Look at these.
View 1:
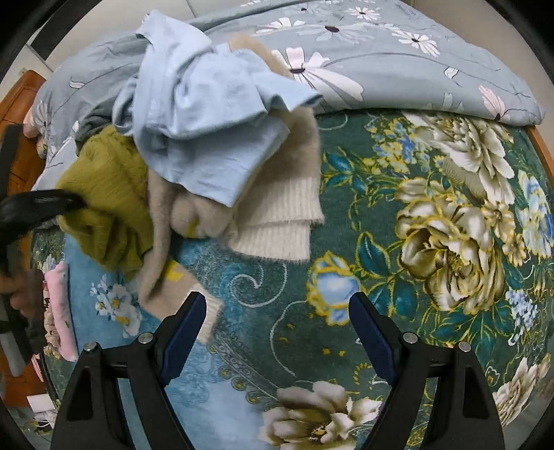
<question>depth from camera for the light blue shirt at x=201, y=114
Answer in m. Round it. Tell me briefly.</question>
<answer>Depth: 0.14 metres.</answer>
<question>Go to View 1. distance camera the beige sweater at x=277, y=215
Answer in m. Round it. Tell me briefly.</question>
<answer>I'd say 0.26 metres.</answer>
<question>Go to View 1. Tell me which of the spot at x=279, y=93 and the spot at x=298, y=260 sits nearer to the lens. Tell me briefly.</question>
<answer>Looks like the spot at x=279, y=93.</answer>
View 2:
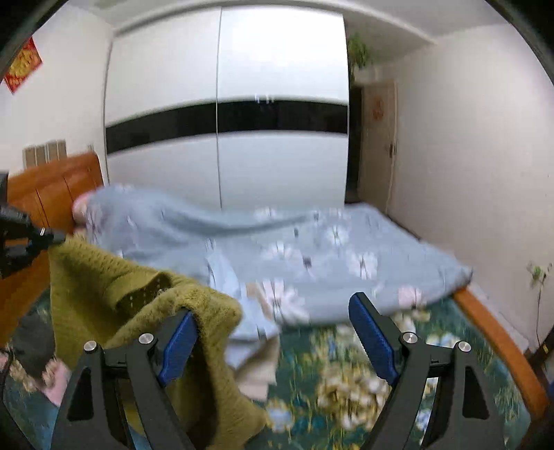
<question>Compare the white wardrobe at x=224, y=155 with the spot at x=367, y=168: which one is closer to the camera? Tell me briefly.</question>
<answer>The white wardrobe at x=224, y=155 is in front.</answer>
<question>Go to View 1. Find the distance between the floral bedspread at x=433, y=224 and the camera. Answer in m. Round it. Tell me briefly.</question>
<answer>0.23 metres from the camera.</answer>
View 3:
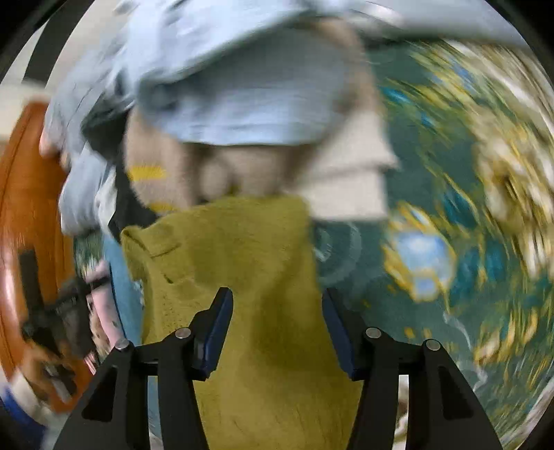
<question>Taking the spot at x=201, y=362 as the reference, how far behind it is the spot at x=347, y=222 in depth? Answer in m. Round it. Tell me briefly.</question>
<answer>Looks like 0.14 metres.</answer>
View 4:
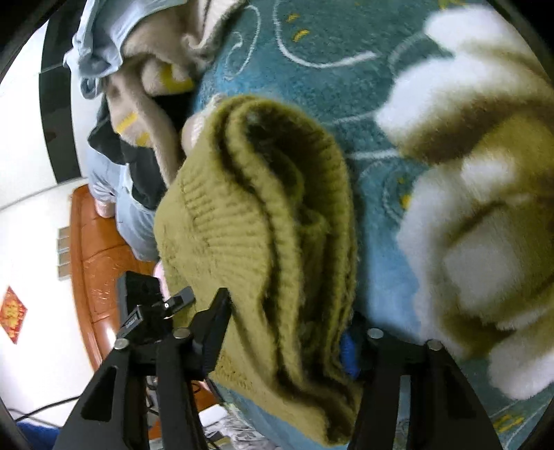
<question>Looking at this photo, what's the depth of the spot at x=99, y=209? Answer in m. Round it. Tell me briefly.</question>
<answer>I'd say 1.01 metres.</answer>
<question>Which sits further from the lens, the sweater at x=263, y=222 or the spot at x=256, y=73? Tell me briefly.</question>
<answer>The more distant is the spot at x=256, y=73.</answer>
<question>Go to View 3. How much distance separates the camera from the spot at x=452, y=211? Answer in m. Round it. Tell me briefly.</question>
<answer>0.15 metres.</answer>
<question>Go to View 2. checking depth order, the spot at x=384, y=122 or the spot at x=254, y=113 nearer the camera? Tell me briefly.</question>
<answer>The spot at x=254, y=113 is nearer the lens.</answer>
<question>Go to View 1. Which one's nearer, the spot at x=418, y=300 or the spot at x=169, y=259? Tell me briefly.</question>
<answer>The spot at x=418, y=300 is closer.</answer>
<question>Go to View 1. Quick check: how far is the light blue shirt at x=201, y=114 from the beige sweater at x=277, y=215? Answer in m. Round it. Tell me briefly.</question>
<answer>It comes to 0.15 metres.</answer>
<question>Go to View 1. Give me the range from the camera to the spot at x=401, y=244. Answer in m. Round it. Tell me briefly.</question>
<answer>The camera is 0.24 metres from the spot at x=401, y=244.</answer>
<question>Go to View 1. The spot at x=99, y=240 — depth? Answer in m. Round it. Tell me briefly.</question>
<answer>Estimated at 0.21 metres.</answer>
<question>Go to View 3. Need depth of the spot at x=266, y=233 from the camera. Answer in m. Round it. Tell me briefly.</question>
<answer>Its depth is about 0.17 metres.</answer>
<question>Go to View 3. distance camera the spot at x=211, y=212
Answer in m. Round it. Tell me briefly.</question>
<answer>About 0.18 metres from the camera.</answer>
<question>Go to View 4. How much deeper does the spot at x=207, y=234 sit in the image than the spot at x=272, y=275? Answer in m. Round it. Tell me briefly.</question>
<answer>The spot at x=207, y=234 is farther by 0.03 metres.</answer>
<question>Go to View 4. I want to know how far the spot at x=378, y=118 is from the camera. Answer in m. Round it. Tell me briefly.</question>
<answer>About 0.07 metres from the camera.</answer>
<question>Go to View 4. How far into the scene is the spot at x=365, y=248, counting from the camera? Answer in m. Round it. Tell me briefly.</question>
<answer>It's roughly 0.09 metres from the lens.</answer>
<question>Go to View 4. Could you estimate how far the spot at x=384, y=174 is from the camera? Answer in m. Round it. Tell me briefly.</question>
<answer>The depth is 0.07 metres.</answer>
